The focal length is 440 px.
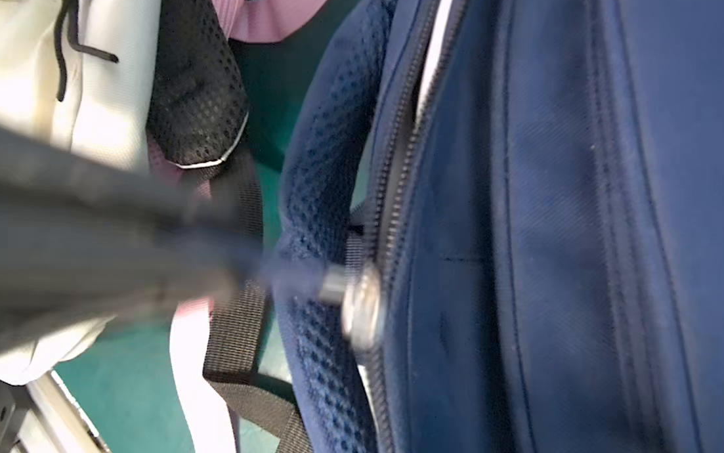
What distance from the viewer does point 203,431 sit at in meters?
0.24

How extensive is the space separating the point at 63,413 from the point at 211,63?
0.25 meters

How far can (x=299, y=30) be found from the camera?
0.27m

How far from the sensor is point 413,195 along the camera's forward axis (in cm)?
9.1

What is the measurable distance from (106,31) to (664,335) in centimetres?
23.6

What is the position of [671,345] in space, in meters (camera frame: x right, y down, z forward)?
(0.063, 0.022, 0.084)

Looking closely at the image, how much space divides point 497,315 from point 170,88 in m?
0.20

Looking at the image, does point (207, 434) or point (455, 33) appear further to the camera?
point (207, 434)

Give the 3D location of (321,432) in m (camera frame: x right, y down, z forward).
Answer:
(-0.010, 0.047, 0.105)

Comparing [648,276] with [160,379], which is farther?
[160,379]

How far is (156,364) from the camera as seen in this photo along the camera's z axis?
27.6cm

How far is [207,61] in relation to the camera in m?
0.23

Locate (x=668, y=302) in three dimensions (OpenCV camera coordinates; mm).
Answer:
(61, 14, 84)

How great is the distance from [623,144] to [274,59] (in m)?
0.22

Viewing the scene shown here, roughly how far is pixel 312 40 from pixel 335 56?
139mm

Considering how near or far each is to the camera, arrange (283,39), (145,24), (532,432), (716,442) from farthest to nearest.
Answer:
(283,39) → (145,24) → (532,432) → (716,442)

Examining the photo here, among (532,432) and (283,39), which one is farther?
(283,39)

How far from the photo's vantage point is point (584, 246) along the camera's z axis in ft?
0.33

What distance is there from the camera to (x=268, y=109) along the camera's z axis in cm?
26.7

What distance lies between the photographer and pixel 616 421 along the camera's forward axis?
0.317 ft

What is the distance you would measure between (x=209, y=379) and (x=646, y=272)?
216 mm

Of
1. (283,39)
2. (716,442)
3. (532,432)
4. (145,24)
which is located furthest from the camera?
(283,39)

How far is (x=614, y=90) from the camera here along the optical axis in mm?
94
